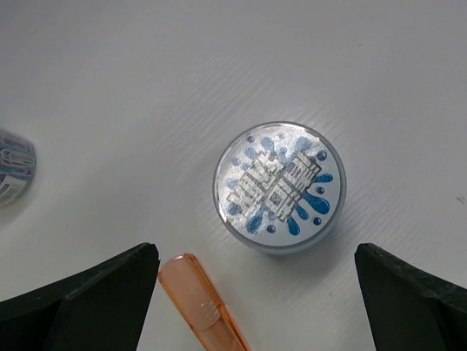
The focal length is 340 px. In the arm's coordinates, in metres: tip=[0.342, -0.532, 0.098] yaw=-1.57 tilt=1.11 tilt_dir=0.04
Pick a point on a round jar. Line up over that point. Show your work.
Round jar: at (280, 185)
Spot straight below the gripper: (259, 253)
Gap right in the picture ≈ 0.011 m
Gap up in the picture ≈ 0.032 m
Picture right, in the arm's axes = (cos(yaw), sin(yaw)) = (cos(-1.57), sin(-1.57)) = (0.001, -1.000)
Picture up, in the arm's axes = (-sin(yaw), cos(yaw)) = (1.000, 0.001)
Move = gap right × picture right + gap up × picture up = 0.011 × (0.001, -1.000) + 0.032 × (1.000, 0.001) = (0.032, -0.011) m
New position = tip + move = (0.342, -0.532) + (0.032, -0.011) = (0.374, -0.543) m
Length of the move = √(0.032² + (-0.011)²) = 0.034 m
Lined up already (within 0.02 m)? 0.034 ≥ 0.02, so no
